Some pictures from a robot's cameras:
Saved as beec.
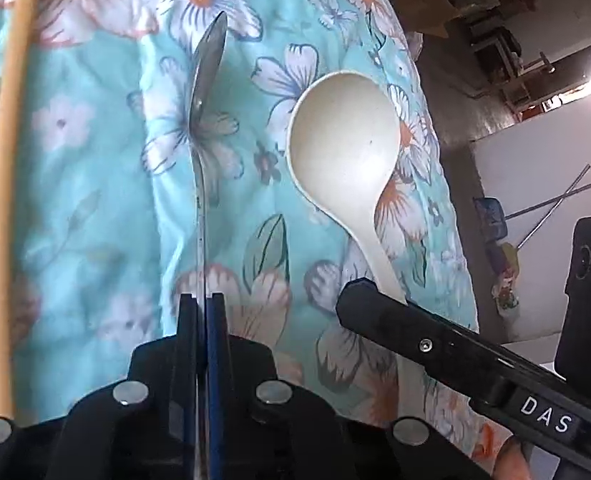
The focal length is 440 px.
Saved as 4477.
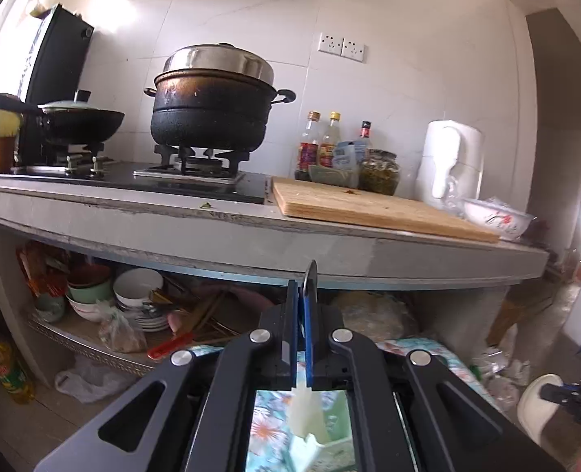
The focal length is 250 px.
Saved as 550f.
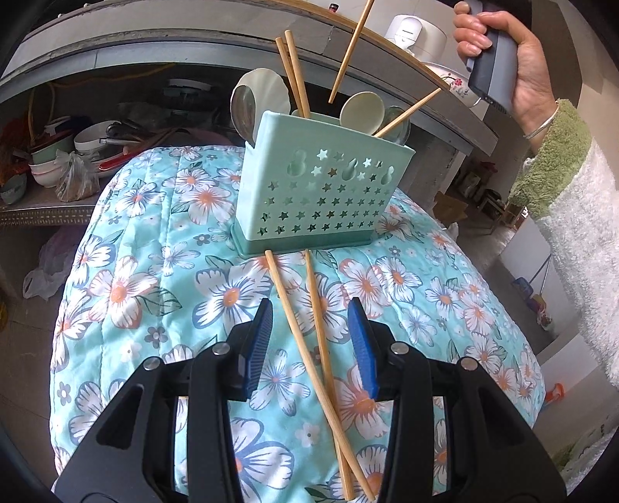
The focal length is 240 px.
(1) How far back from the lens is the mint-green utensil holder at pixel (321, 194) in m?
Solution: 0.228
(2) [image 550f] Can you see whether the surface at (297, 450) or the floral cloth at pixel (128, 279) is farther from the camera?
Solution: floral cloth at pixel (128, 279)
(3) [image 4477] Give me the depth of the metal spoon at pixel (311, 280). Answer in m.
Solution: 0.120
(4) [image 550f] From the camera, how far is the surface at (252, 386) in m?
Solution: 0.070
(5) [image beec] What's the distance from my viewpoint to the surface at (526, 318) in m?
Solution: 2.149
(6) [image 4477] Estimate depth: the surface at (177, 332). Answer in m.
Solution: 0.472
